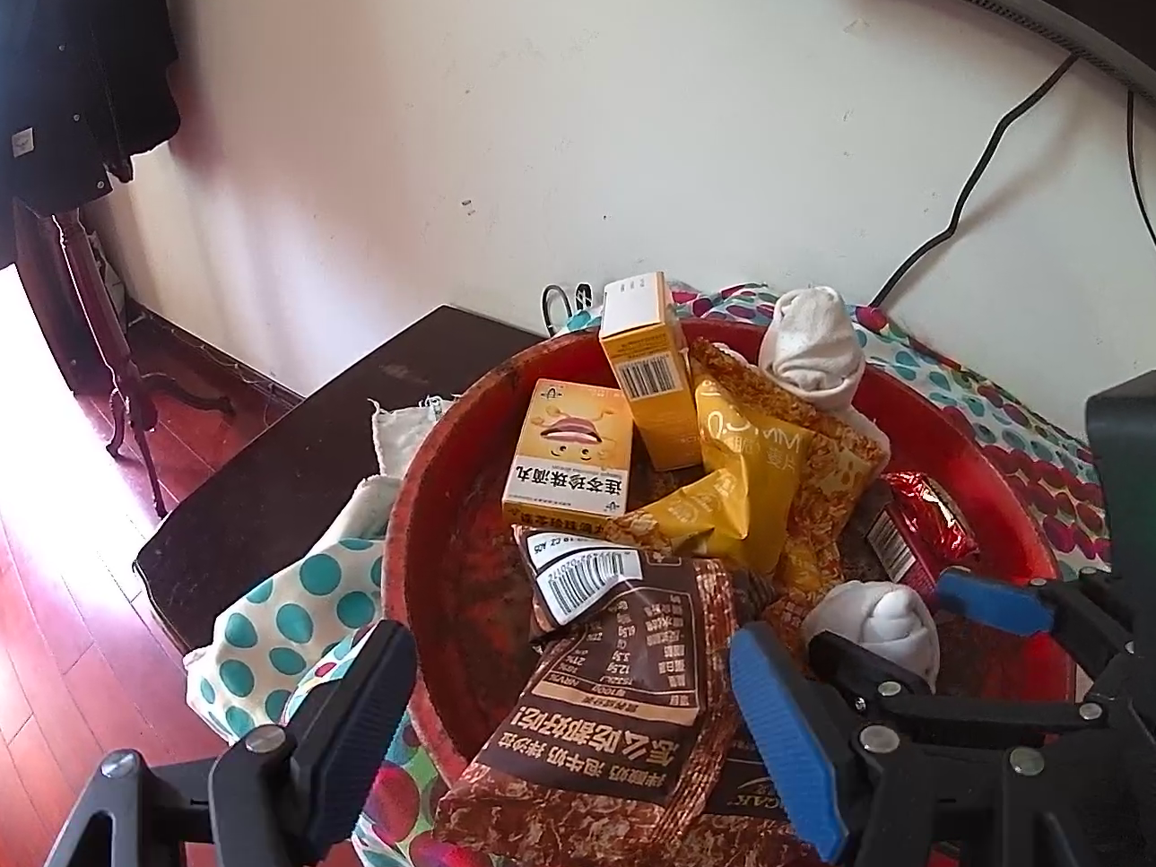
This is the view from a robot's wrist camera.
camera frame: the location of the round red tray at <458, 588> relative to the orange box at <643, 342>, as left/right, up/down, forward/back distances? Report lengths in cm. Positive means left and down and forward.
[+8.0, +10.6, +0.1]

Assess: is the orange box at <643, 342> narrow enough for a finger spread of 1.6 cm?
Nope.

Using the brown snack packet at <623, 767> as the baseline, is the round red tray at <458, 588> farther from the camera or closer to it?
farther

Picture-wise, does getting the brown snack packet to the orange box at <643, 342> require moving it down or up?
up

